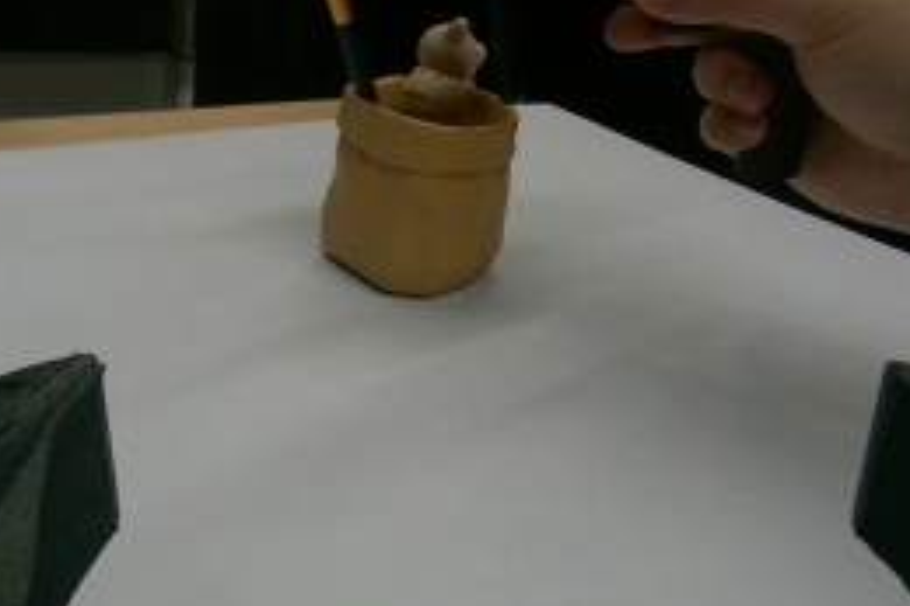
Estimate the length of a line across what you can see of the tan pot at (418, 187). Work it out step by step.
Real span ≈ 7.6 cm
Edges: (332, 175), (505, 203)
Apparent span = √((505 - 332)² + (203 - 175)²) = 175 px
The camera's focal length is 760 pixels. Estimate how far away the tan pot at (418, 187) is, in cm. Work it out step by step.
Distance from the camera = focal length × real span / apparent span = 760 × 7.6 / 175 = 33.0 cm
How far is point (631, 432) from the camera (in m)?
0.281
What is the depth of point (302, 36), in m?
2.224
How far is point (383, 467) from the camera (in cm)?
24.0
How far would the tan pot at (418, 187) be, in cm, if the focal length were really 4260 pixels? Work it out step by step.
Distance from the camera = focal length × real span / apparent span = 4260 × 7.6 / 175 = 185.0 cm
